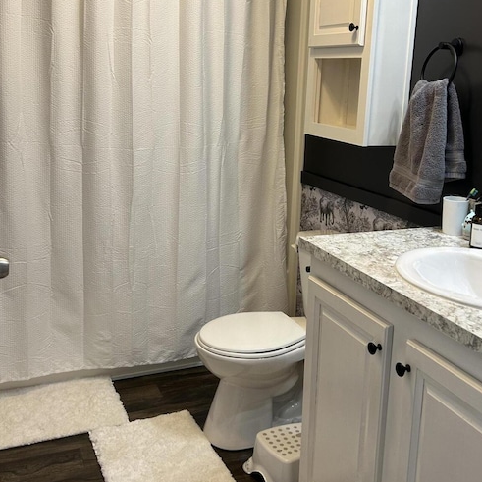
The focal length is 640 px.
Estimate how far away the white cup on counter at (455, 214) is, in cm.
197.7
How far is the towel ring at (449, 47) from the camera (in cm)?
200.4
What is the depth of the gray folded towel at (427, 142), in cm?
197.2
